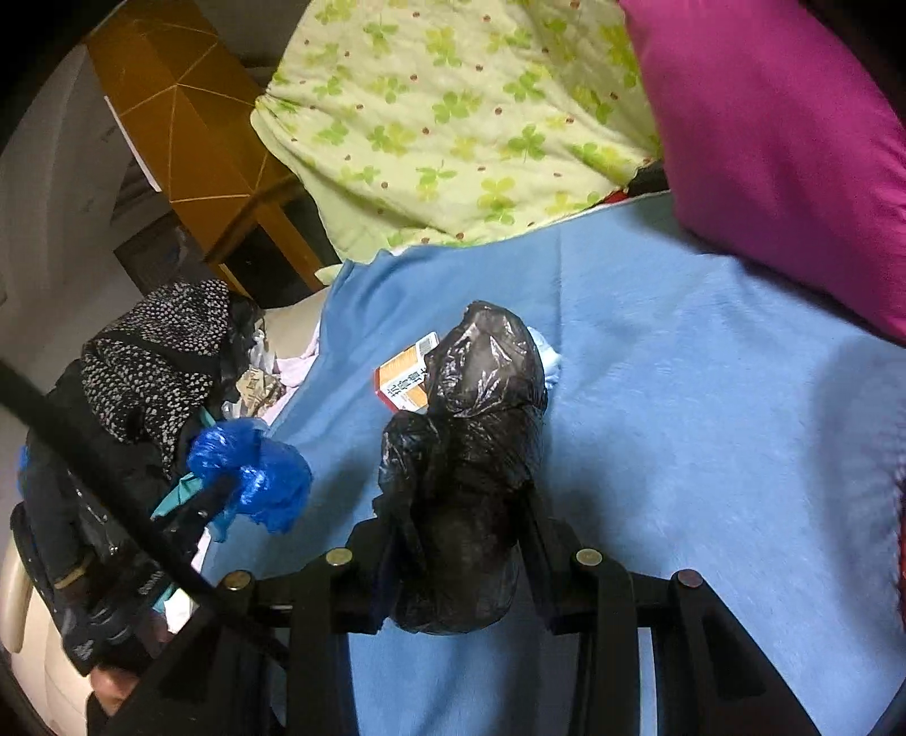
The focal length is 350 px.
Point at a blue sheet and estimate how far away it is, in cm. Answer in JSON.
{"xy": [725, 425], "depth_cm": 18.1}
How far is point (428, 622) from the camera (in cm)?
9.6
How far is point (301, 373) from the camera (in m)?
0.710
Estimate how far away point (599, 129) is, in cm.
55.7
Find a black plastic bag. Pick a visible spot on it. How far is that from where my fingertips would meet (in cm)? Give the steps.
Where the fingertips would meet: pixel (461, 495), depth ≈ 12.9 cm
Black plastic bag: pixel (457, 463), depth ≈ 10.8 cm
Ahead = object depth - fingertip depth = 10.8 - 12.9 = -2.1 cm
Right of the fingertips ≈ -0.1 cm
Down from the fingertips ≈ -1.6 cm
Total distance = sqrt(ahead^2 + right^2 + down^2) = sqrt((-2.1)^2 + (-0.1)^2 + (-1.6)^2) = 2.6 cm
